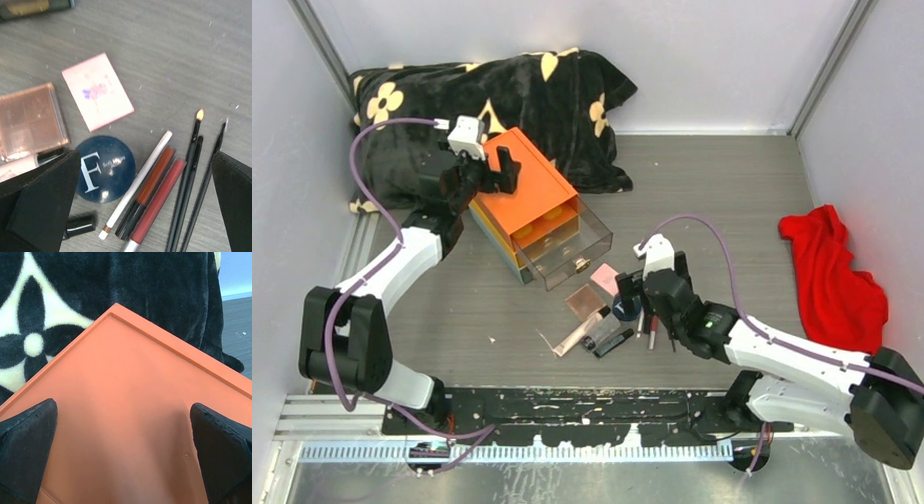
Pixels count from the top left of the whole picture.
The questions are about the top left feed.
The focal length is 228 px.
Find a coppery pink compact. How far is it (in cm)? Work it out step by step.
Position in the image: (27, 120)
Edge pixels: (18, 91), (36, 153)
Size in the image = sqrt((36 - 18)**2 + (153 - 91)**2) = 65 px
Real size ~ 6.8 cm
Depth = focal length * real size / size in the image = 228 * 6.8 / 65 = 23.9 cm
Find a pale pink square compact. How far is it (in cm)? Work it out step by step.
Position in the image: (97, 90)
Edge pixels: (83, 61), (112, 121)
Size in the image = sqrt((112 - 83)**2 + (121 - 61)**2) = 67 px
Real size ~ 7.3 cm
Depth = focal length * real size / size in the image = 228 * 7.3 / 67 = 24.8 cm
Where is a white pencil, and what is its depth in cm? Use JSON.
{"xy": [136, 183], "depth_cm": 23.3}
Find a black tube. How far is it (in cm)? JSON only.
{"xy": [78, 225], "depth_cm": 21.2}
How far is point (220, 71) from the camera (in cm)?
26.7
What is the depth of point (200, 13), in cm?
27.8
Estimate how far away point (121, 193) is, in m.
0.21
